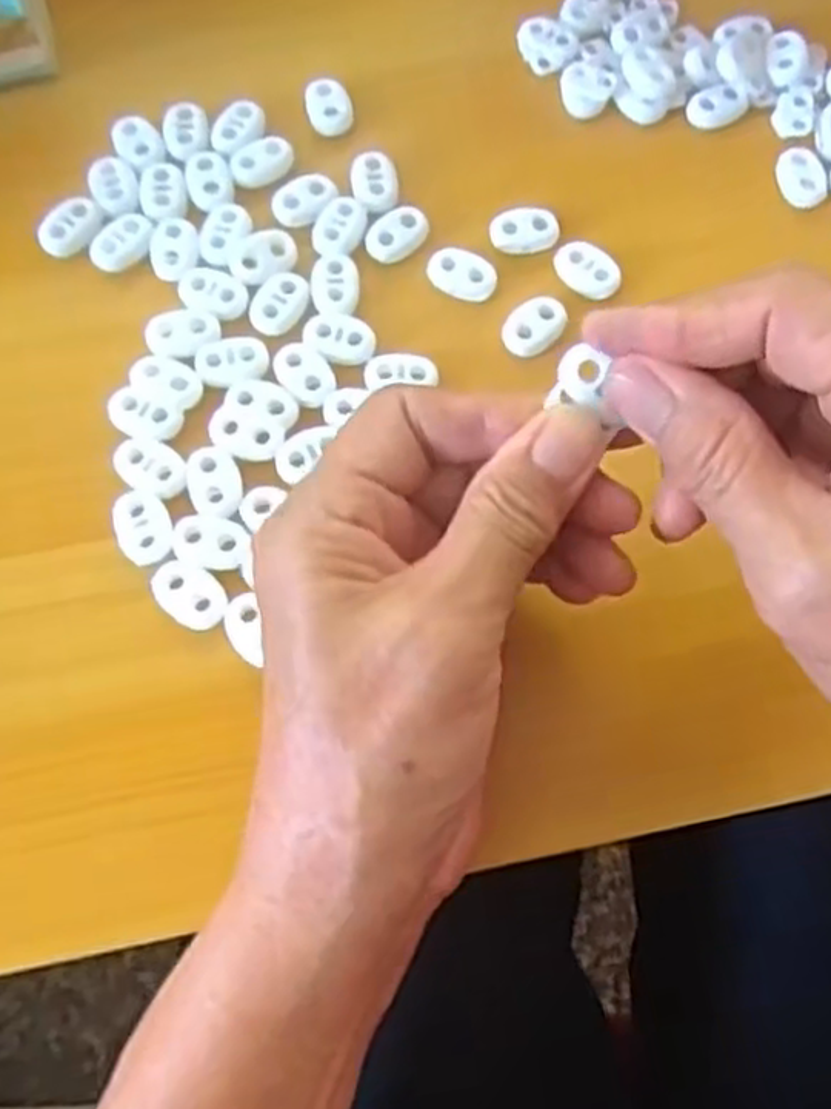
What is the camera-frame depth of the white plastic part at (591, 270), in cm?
34.2
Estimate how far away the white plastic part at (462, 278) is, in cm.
34.0
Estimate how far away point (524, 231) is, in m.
0.34
